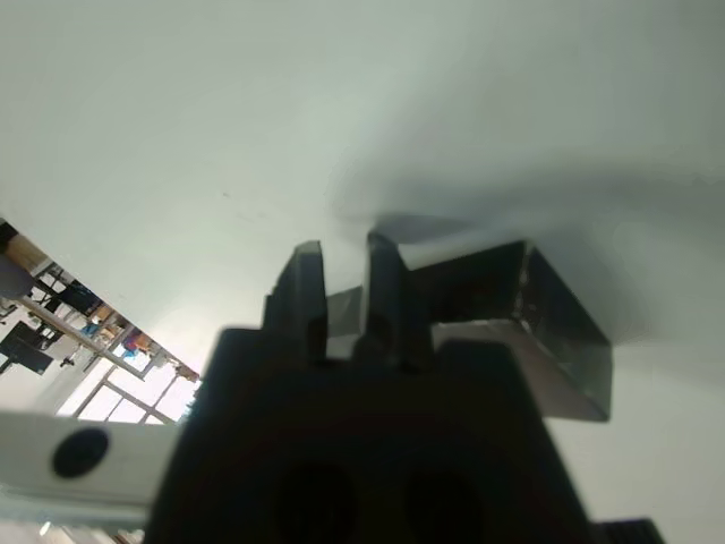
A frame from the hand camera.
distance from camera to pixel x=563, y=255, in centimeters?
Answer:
8.8 cm
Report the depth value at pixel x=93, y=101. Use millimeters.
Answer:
128 mm
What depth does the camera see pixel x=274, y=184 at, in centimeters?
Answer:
11.8 cm
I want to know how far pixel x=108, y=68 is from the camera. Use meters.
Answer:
0.110 m
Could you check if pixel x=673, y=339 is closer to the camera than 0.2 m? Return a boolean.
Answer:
true
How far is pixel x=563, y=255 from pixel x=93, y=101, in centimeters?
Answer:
17.1 cm
